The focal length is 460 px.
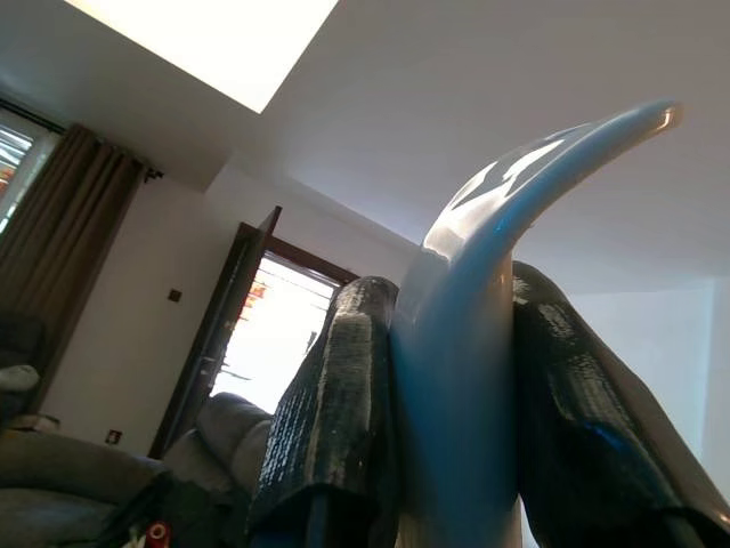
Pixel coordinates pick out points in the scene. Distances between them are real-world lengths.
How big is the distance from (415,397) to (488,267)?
2.2 cm

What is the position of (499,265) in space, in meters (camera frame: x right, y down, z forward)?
(0.019, -0.001, 0.066)

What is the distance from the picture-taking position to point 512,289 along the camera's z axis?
75 millimetres

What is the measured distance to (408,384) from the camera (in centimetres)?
6.8

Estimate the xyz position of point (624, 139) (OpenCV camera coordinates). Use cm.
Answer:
(4.2, -2.1, 7.5)

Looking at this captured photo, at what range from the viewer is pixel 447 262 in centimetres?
6.7

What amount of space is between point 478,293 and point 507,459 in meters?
0.03

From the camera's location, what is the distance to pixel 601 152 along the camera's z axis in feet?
0.22

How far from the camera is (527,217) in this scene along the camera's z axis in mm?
67

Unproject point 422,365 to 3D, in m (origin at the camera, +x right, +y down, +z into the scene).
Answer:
(0.008, 0.014, 0.067)

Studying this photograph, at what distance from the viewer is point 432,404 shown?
2.65 inches

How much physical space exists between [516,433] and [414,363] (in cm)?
1.8

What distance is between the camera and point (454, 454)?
6.8cm

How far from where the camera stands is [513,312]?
71mm

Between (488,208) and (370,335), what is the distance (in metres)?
0.03

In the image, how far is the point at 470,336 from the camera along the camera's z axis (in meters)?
0.07
